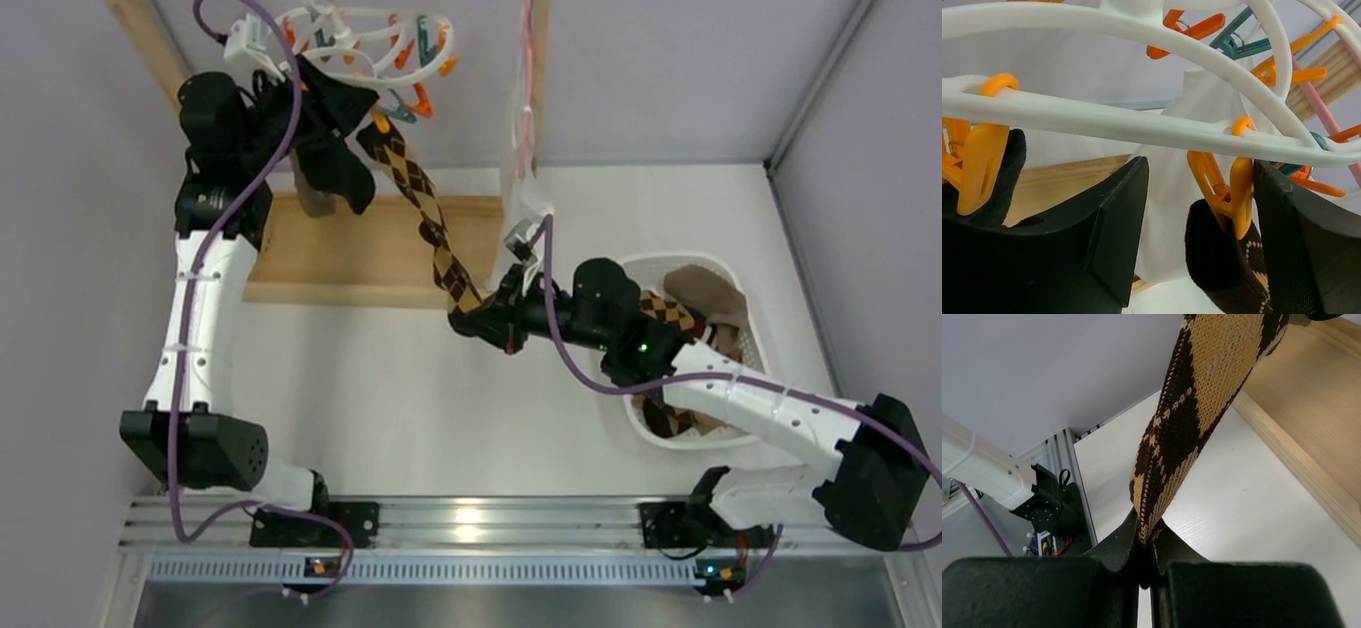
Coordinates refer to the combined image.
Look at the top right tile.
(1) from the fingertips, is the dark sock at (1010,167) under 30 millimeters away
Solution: no
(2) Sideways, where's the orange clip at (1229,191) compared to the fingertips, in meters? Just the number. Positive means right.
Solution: 0.014
